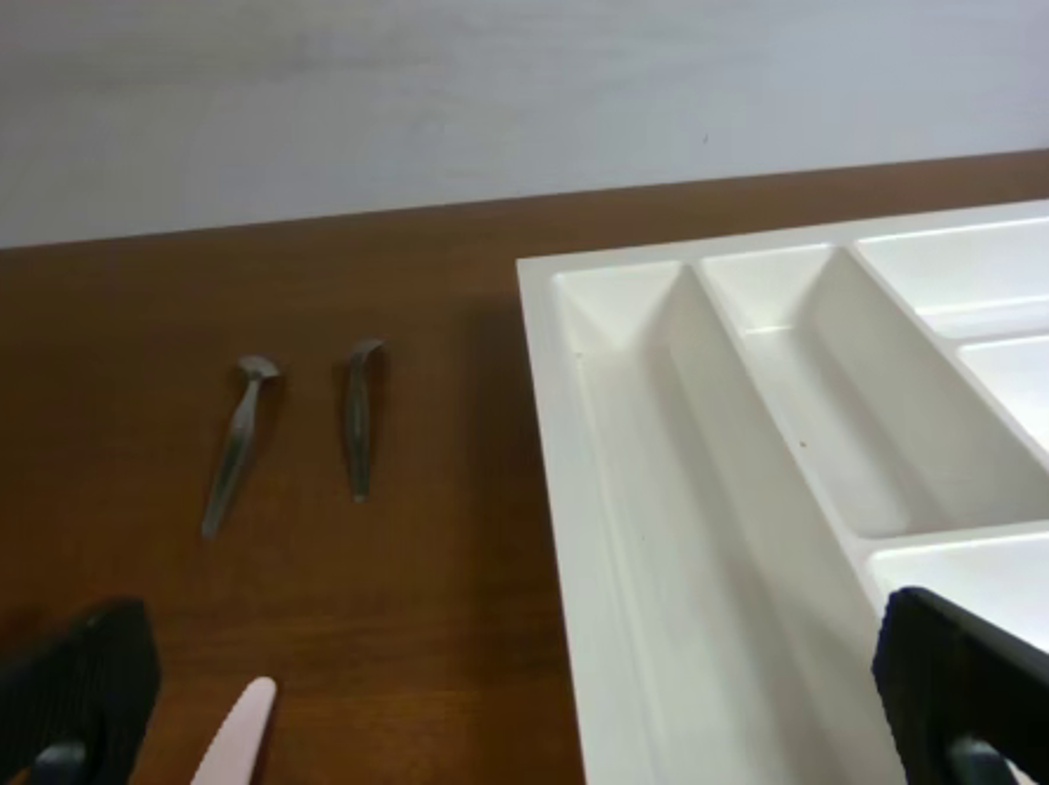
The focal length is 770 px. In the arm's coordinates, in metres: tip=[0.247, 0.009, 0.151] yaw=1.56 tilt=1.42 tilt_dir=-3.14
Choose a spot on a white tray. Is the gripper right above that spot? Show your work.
White tray: pixel (939, 400)
Spot straight below the gripper: below the picture
Gap right in the picture ≈ 0.166 m
Gap up in the picture ≈ 0.199 m
Picture right, in the arm's axes = (cos(yaw), sin(yaw)) = (cos(1.56), sin(1.56)) = (0.011, 1.000)
Picture up, in the arm's axes = (-sin(yaw), cos(yaw)) = (-1.000, 0.011)
Move = gap right * picture right + gap up * picture up = 0.166 * (0.011, 1.000) + 0.199 * (-1.000, 0.011) = (-0.197, 0.168) m
Target = tip + move = (0.247, 0.009) + (-0.197, 0.168) = (0.050, 0.177) m
Distance to move = sqrt((-0.197)^2 + 0.168^2) = 0.259 m
Lined up (within 0.02 m)? 0.259 >= 0.02, so no
